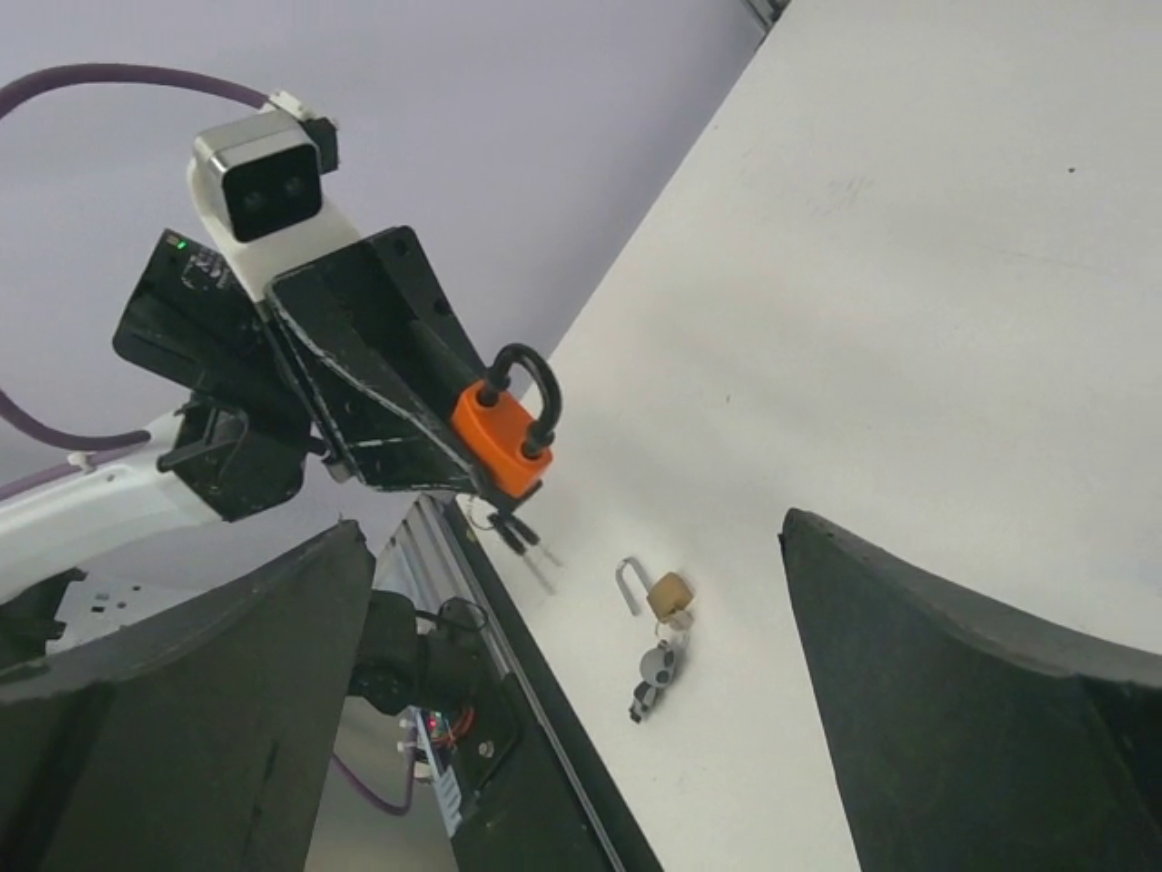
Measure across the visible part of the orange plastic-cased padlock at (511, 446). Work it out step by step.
Actual span ≈ 4.2 cm
Opposite edges: (468, 390), (537, 480)
Span in pixels = √((537 − 468)² + (480 − 390)²) = 113 px
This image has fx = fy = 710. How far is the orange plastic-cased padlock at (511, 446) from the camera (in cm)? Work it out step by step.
Distance = focal length × actual span ÷ span in pixels = 710 × 4.2 ÷ 113 = 26.4 cm
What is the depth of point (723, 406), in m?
0.580
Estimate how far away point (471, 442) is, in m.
0.272
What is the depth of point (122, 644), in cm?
8.4
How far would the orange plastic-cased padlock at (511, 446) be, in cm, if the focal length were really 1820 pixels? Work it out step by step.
Distance = focal length × actual span ÷ span in pixels = 1820 × 4.2 ÷ 113 = 67.6 cm
